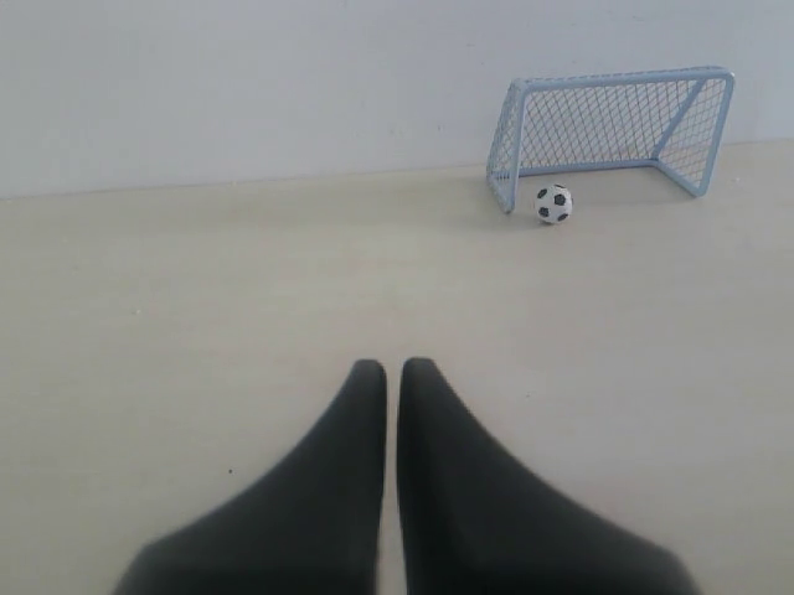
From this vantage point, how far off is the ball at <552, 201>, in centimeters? Approximately 56.3 cm.
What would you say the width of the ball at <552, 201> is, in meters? That'd be about 0.033 m.
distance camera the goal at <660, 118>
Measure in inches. Maybe 26.5 in.
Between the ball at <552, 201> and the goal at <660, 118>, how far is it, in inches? 8.2 in
